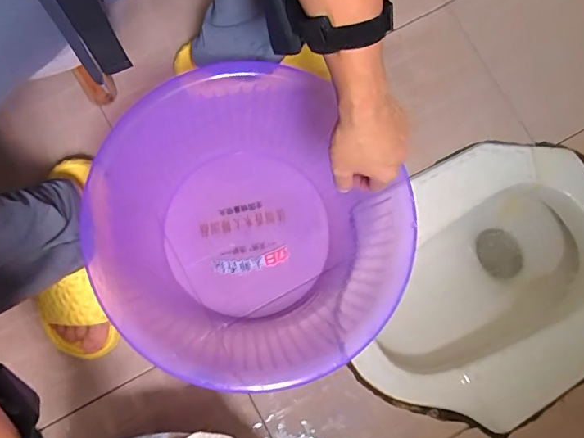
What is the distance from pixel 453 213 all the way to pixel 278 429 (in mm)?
479

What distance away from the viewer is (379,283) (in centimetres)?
60.1

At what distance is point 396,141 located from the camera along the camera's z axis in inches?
19.03

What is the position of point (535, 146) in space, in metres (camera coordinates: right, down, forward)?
(0.395, -0.119, 0.784)

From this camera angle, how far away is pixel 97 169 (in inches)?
22.55

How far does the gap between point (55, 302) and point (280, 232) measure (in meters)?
0.343

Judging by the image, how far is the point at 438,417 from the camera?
691mm

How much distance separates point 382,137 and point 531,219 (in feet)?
1.736

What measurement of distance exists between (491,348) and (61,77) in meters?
0.825

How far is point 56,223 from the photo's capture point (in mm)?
544

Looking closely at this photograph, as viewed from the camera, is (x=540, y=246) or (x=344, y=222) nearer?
(x=344, y=222)

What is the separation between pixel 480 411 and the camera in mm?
690

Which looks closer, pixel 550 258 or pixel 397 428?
pixel 397 428

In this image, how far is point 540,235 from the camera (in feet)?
2.868

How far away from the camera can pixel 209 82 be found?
2.016ft

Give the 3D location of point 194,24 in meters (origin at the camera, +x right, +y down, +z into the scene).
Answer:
(-0.162, -0.323, 0.749)

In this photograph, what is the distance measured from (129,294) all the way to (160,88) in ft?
0.894

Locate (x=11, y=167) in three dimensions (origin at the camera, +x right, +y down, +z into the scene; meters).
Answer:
(-0.430, -0.079, 0.666)

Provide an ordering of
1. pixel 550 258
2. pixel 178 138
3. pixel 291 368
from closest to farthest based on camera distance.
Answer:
pixel 291 368 → pixel 178 138 → pixel 550 258

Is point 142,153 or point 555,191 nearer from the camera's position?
point 142,153

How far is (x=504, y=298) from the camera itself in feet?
2.689

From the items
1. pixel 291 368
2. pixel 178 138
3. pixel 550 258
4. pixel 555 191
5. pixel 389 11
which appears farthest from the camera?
pixel 550 258

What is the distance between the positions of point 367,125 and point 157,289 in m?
0.367
